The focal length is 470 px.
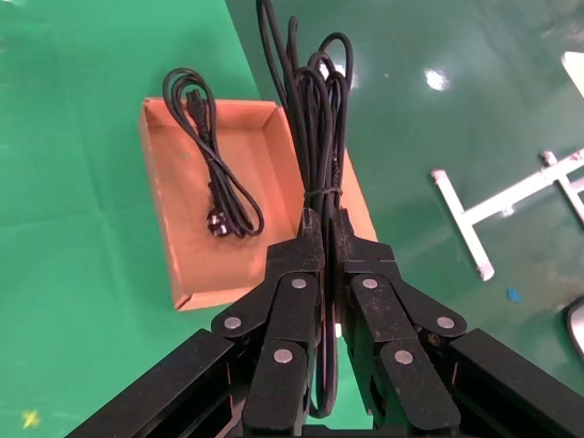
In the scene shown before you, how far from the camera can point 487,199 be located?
1.805 metres

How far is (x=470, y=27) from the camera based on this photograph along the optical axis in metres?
2.402

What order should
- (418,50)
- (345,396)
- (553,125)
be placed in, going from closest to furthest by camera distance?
(345,396) → (418,50) → (553,125)

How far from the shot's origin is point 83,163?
0.520 m

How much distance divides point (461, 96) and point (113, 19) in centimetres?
179.8

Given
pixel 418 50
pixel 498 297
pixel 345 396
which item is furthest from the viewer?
pixel 418 50

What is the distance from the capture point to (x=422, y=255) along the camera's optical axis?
1535mm

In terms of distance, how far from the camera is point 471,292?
158.2 cm

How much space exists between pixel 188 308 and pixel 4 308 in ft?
0.551

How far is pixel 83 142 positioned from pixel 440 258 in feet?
4.256

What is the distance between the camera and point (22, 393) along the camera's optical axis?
0.409 meters

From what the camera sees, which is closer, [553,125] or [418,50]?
[418,50]

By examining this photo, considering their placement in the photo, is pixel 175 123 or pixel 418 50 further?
pixel 418 50

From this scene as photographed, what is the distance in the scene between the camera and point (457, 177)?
180.0 centimetres

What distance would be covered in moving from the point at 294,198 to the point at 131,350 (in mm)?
269

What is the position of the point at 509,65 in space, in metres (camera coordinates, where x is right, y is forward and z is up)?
(1.160, 2.446, 0.817)

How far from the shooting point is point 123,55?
23.83 inches

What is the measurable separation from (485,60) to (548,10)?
105.5 cm

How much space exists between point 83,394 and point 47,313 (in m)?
0.084

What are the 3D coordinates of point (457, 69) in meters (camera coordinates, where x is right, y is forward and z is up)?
(0.776, 2.158, 0.699)

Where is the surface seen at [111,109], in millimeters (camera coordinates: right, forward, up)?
(-220, 565, 134)

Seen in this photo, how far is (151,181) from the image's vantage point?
534 millimetres

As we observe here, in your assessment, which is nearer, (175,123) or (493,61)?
(175,123)
